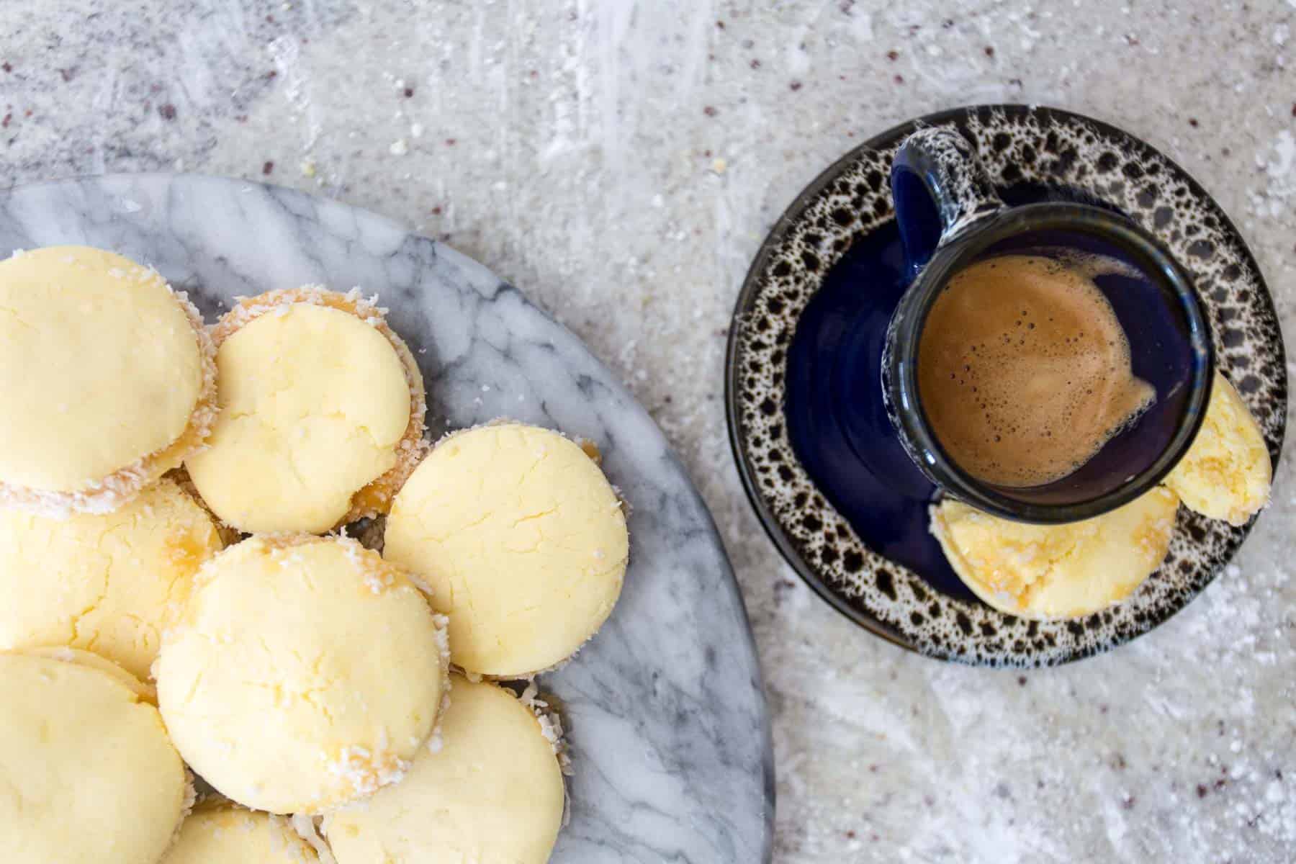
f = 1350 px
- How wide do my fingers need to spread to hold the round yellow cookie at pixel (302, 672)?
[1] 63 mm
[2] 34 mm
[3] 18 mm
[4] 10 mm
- 1
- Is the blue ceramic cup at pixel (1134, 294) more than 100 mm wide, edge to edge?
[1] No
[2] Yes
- 1
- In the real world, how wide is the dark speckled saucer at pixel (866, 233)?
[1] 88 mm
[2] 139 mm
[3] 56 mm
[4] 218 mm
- 2
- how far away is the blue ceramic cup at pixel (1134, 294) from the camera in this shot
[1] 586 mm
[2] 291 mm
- 2
